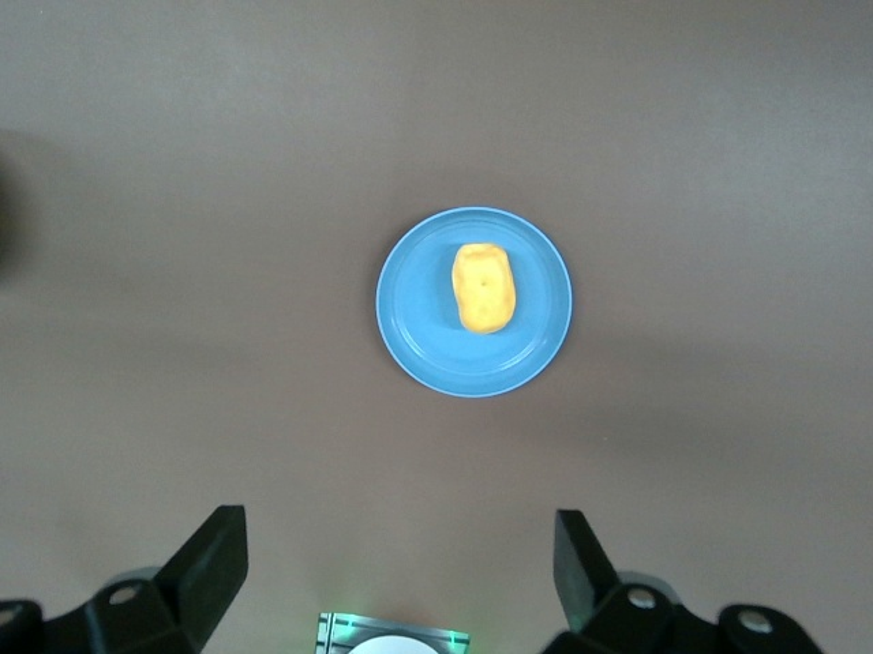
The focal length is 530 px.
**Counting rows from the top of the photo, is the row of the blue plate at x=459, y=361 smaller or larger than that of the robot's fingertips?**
smaller

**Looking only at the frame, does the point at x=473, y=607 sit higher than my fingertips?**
no

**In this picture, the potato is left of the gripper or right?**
right

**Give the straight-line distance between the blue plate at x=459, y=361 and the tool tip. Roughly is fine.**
41 centimetres

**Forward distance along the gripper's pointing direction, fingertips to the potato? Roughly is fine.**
34 centimetres

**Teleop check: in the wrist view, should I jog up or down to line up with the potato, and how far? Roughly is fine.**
up 6 centimetres

